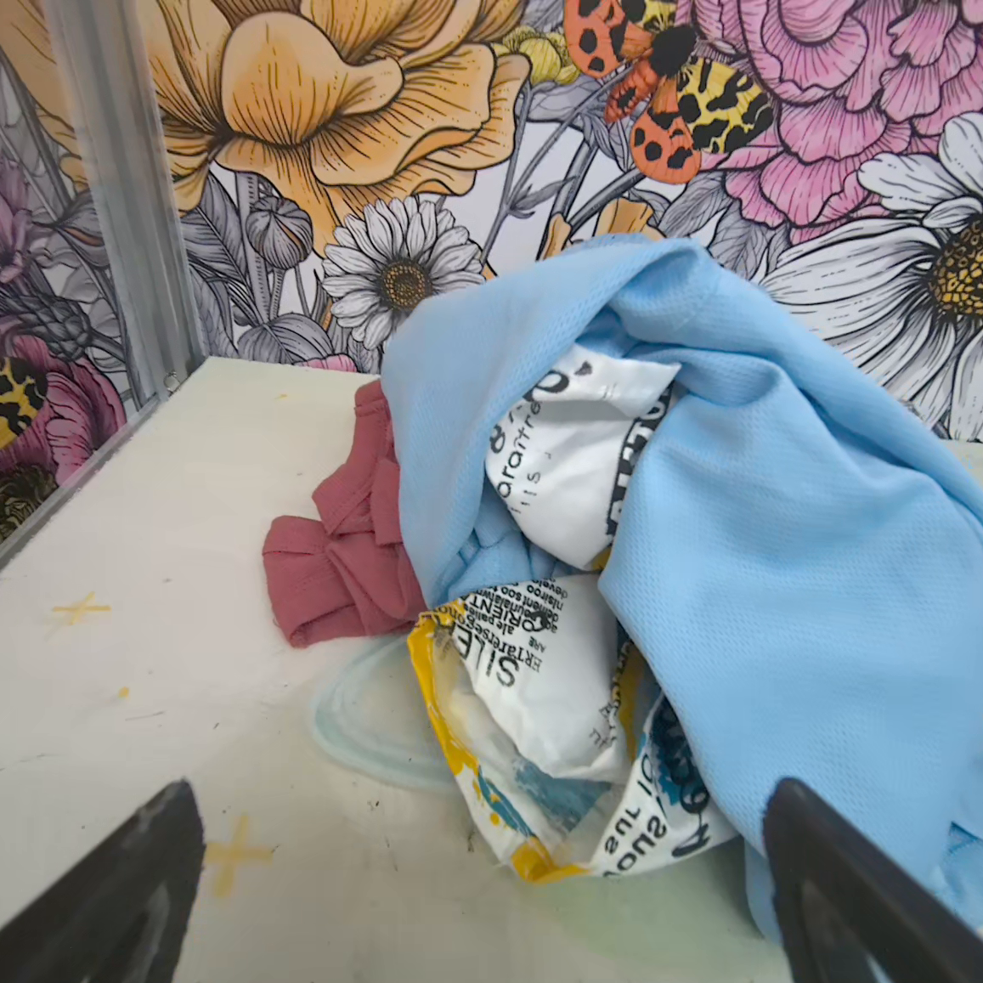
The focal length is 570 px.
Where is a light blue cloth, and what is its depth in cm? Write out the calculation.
Position in the image: (815, 589)
Edges: (667, 693), (891, 397)
Span in the image = sqrt((891 - 667)^2 + (693 - 397)^2) = 371 px
True span ≈ 10.9 cm
Depth = focal length * true span / span in the image = 570 * 10.9 / 371 = 16.7 cm
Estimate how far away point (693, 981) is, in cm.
17.4
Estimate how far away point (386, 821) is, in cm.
20.1
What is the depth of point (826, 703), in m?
0.162
